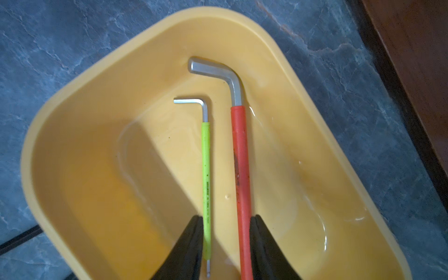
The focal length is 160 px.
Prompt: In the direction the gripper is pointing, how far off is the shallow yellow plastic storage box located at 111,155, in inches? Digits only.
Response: 2.0

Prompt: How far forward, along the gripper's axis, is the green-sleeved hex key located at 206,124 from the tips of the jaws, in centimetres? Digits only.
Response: 7.4

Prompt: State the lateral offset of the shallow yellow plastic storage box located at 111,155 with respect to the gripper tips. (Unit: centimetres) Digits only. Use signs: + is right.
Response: -9.9

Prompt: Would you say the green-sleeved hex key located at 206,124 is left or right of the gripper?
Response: left

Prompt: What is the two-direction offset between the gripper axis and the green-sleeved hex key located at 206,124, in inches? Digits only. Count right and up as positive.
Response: [-0.7, 1.2]

